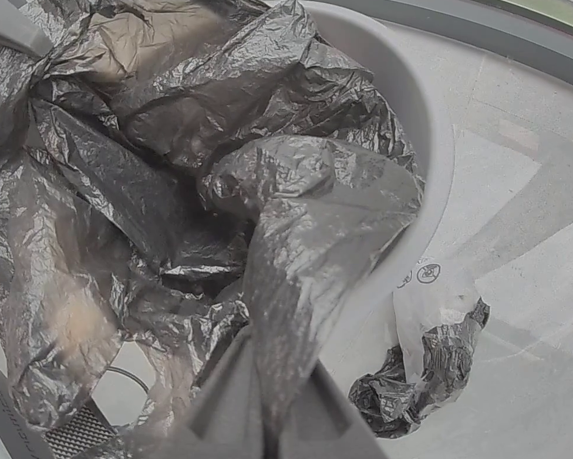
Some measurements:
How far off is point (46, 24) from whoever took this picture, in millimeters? 101mm
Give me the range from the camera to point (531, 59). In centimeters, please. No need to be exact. 37cm
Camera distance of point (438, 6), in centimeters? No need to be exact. 40cm
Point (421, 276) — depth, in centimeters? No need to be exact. 29cm
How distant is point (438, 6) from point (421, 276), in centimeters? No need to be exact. 45cm
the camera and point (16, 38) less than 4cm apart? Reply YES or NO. NO
